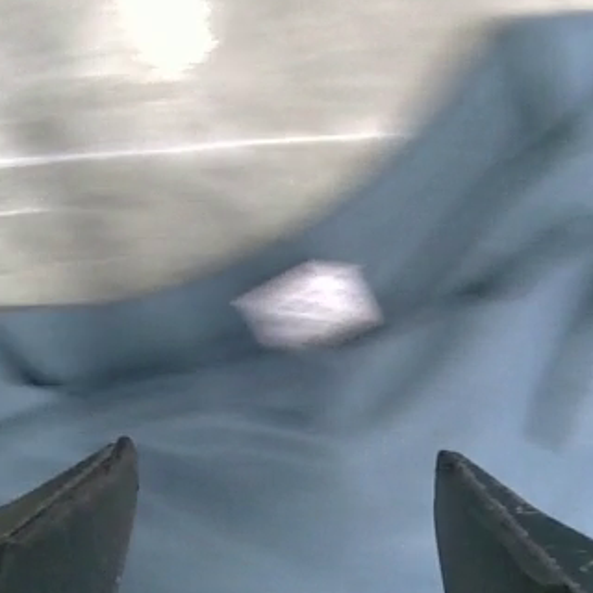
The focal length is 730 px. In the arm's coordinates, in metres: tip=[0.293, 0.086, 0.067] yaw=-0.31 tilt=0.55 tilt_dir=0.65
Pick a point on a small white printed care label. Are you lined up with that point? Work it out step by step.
Small white printed care label: pixel (321, 302)
Where the gripper would land: (219, 351)
Gap right in the picture: about 0.030 m
Gap up in the picture: about 0.011 m
Picture right, in the arm's axes = (cos(yaw), sin(yaw)) = (cos(-0.31), sin(-0.31)) = (0.952, -0.305)
Picture up, in the arm's axes = (-sin(yaw), cos(yaw)) = (0.305, 0.952)
Move = gap right * picture right + gap up * picture up = 0.030 * (0.952, -0.305) + 0.011 * (0.305, 0.952) = (0.032, 0.001) m
New position = tip + move = (0.293, 0.086) + (0.032, 0.001) = (0.325, 0.087) m
Length of the move = sqrt(0.032^2 + 0.001^2) = 0.032 m
Lined up (within 0.02 m)? 0.032 >= 0.02, so no
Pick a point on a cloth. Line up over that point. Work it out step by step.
Cloth: pixel (523, 247)
Where the gripper would land: (219, 351)
Gap right in the picture: about 0.094 m
Gap up in the picture: about 0.023 m
Picture right, in the arm's axes = (cos(yaw), sin(yaw)) = (cos(-0.31), sin(-0.31)) = (0.952, -0.305)
Picture up, in the arm's axes = (-sin(yaw), cos(yaw)) = (0.305, 0.952)
Move = gap right * picture right + gap up * picture up = 0.094 * (0.952, -0.305) + 0.023 * (0.305, 0.952) = (0.097, -0.007) m
New position = tip + move = (0.293, 0.086) + (0.097, -0.007) = (0.390, 0.079) m
Length of the move = sqrt(0.097^2 + (-0.007)^2) = 0.097 m
Lined up before the move (within 0.02 m)? 0.097 >= 0.02, so no
